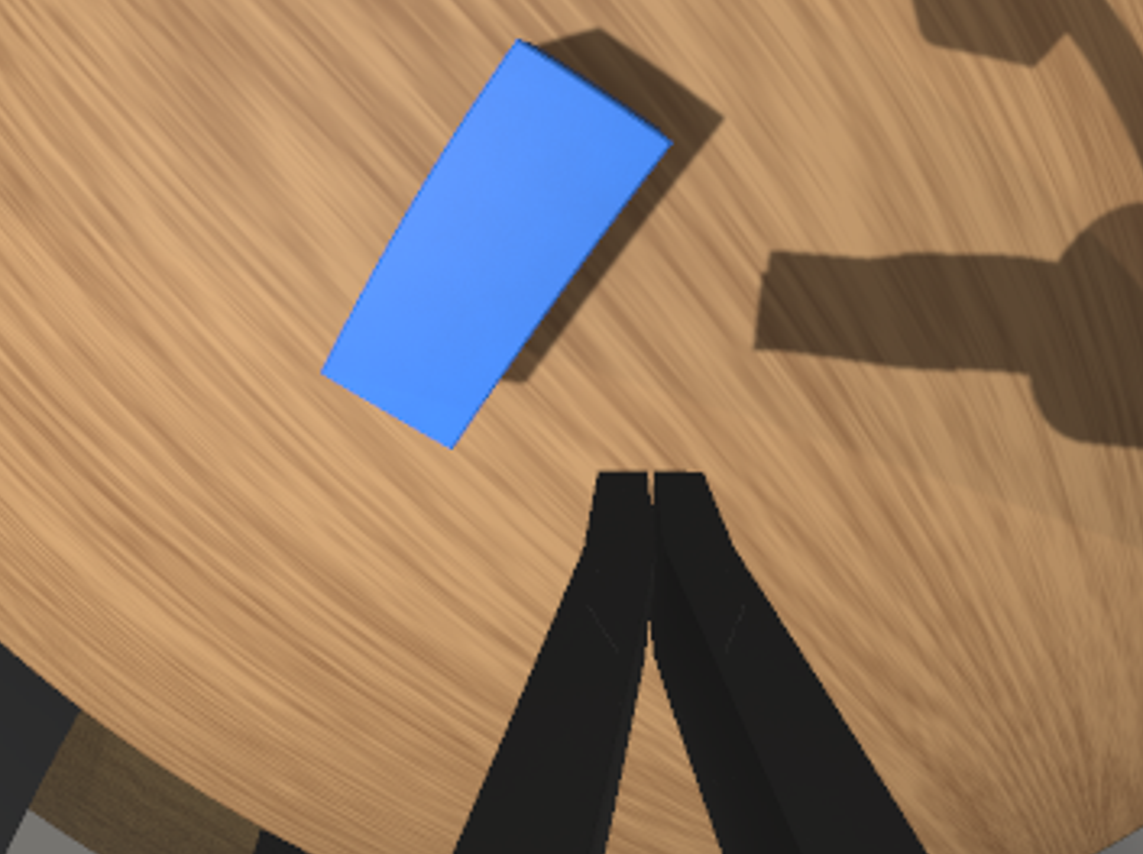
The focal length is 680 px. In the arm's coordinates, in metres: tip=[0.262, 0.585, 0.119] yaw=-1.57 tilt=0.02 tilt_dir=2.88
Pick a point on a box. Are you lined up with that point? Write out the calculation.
Box: at (490, 240)
Spot straight below the gripper: (626, 308)
Offset right in the image ≈ -0.035 m
Offset up in the image ≈ 0.033 m
Image right, in the arm's axes = (cos(yaw), sin(yaw)) = (cos(-1.57), sin(-1.57)) = (0.001, -1.000)
Image up, in the arm's axes = (-sin(yaw), cos(yaw)) = (1.000, 0.001)
Move = offset right · image right + offset up · image up = -0.035 · (0.001, -1.000) + 0.033 · (1.000, 0.001) = (0.033, 0.035) m
New position = tip + move = (0.262, 0.585) + (0.033, 0.035) = (0.295, 0.620) m
Distance to move = √(0.033² + 0.035²) = 0.048 m
Lined up (within 0.02 m)? 0.048 ≥ 0.02, so no
